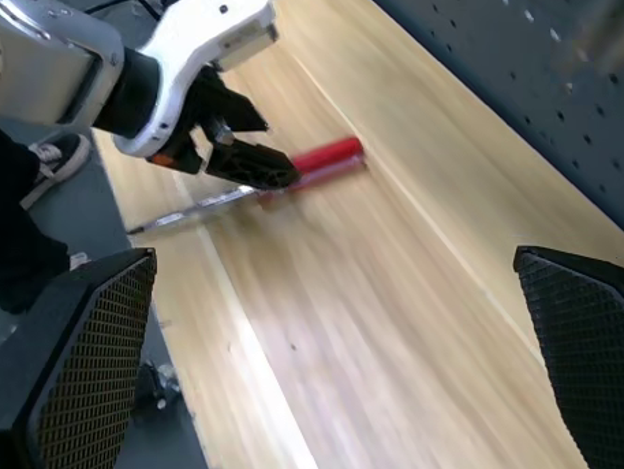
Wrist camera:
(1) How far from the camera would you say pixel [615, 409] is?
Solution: 0.078 meters
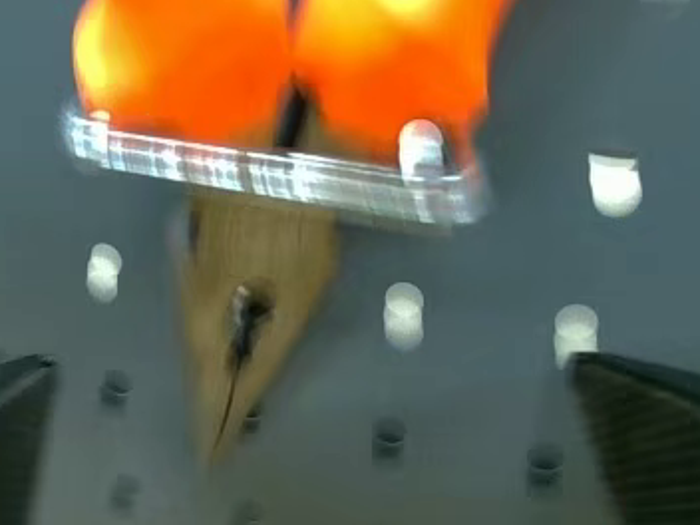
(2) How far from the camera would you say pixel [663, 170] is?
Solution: 0.104 meters
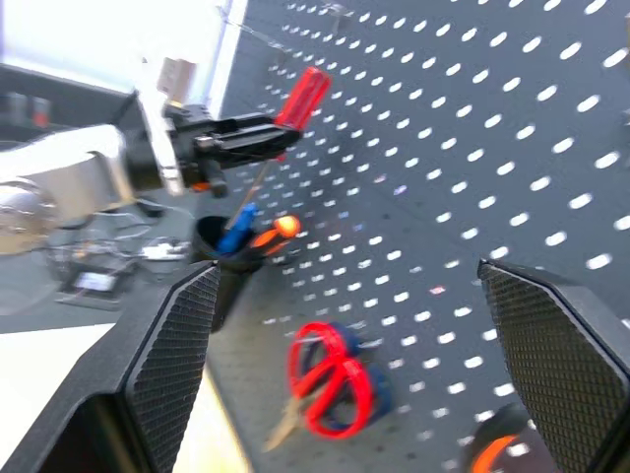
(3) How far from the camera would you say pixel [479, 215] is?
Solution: 0.236 meters
